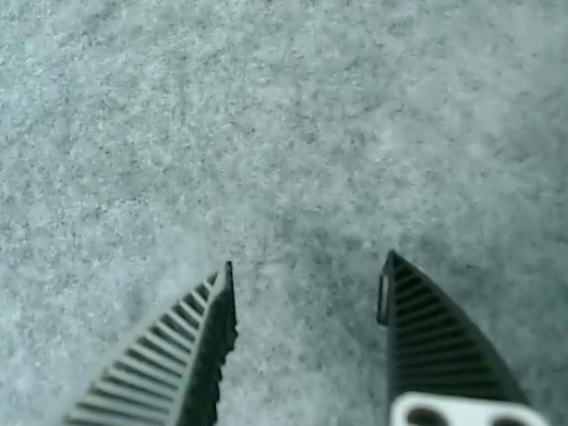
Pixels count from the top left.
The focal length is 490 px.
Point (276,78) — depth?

About 15.1 centimeters.

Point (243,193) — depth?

About 14.6 centimeters.

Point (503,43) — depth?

About 14.4 centimeters.

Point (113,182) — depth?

About 17.3 centimeters.

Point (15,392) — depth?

About 16.8 centimeters.

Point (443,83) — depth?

About 14.5 centimeters.

